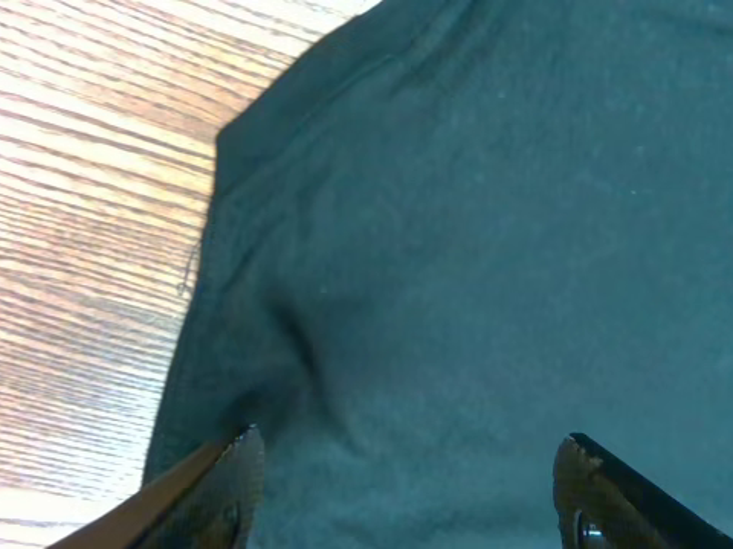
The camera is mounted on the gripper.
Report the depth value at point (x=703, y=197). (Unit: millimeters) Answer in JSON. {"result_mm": 215}
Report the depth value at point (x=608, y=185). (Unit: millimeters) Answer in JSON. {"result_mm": 210}
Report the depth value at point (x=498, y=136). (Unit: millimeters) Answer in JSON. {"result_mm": 203}
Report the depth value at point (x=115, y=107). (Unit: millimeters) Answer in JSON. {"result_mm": 191}
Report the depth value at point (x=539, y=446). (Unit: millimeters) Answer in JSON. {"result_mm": 236}
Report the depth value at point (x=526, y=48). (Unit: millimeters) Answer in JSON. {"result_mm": 196}
